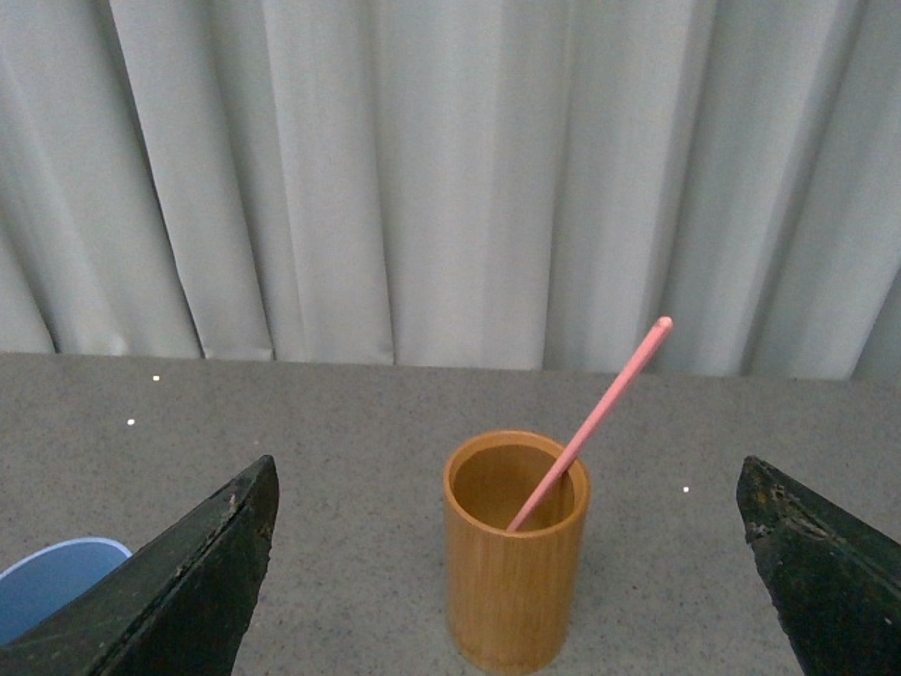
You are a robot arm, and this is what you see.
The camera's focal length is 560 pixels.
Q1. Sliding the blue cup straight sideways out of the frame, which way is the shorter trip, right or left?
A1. left

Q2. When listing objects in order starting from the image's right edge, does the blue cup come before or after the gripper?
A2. after

